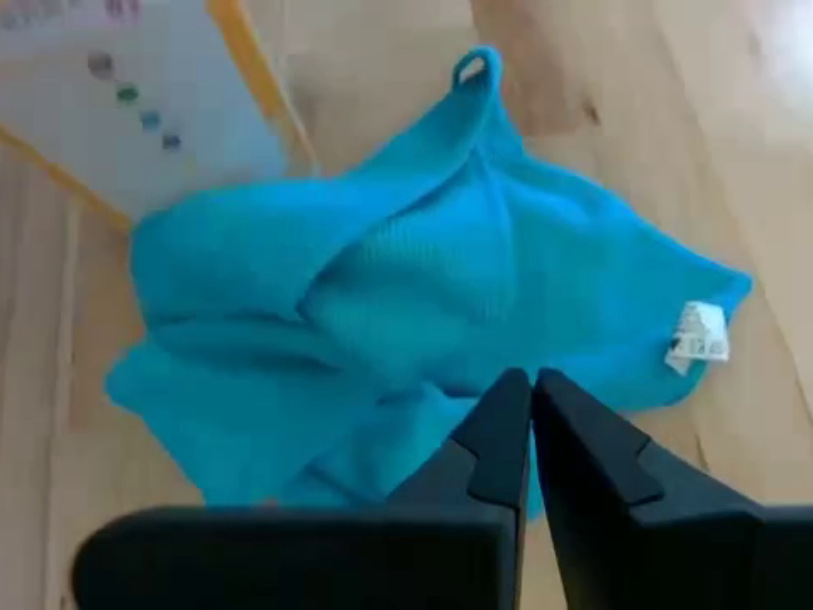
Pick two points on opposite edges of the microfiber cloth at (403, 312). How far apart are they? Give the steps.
Real size ≈ 19.2 cm
Edge pixels: (158, 438), (621, 201)
Size in pixels = √((621 − 158)² + (438 − 201)²) = 520 px
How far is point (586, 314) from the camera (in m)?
0.21
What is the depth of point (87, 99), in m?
0.14
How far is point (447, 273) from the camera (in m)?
0.19
